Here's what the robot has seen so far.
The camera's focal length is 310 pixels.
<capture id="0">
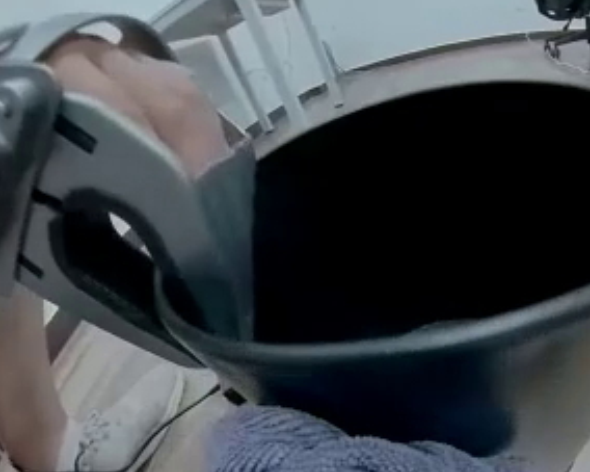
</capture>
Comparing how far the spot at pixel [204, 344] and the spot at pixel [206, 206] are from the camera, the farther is the spot at pixel [206, 206].
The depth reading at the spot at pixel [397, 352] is 60 mm.
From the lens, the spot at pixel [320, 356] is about 61 mm away.
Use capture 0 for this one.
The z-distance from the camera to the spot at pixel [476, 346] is 58 mm.
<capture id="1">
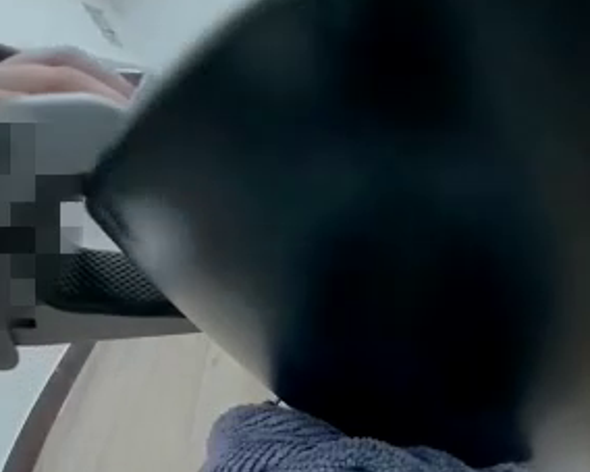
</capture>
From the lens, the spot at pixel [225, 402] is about 393 mm away.
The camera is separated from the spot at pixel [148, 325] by 132 mm.
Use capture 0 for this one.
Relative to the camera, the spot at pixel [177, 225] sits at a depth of 105 mm.
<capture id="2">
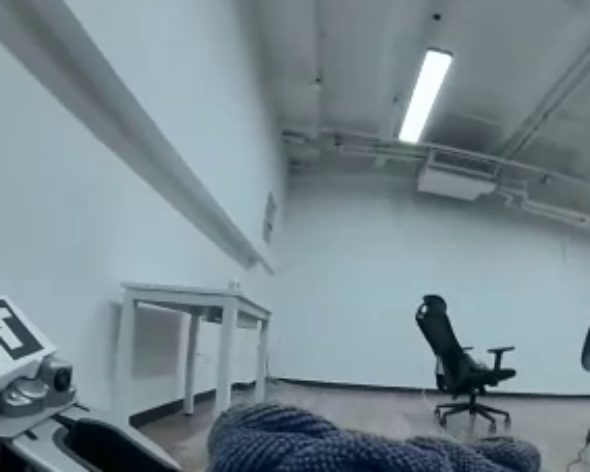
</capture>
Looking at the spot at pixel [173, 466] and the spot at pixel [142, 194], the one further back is the spot at pixel [142, 194].
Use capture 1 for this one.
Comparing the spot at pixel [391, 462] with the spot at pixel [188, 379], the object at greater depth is the spot at pixel [188, 379].
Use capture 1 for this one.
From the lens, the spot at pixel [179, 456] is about 356 mm away.
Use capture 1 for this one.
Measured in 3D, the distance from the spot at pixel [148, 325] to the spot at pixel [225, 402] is 320 mm.
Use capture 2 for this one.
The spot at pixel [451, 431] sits 1643 mm from the camera.
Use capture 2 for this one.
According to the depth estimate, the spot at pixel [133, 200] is 1656 mm from the camera.
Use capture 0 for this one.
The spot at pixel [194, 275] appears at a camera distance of 113 mm.
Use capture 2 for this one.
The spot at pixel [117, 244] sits 1530 mm from the camera.
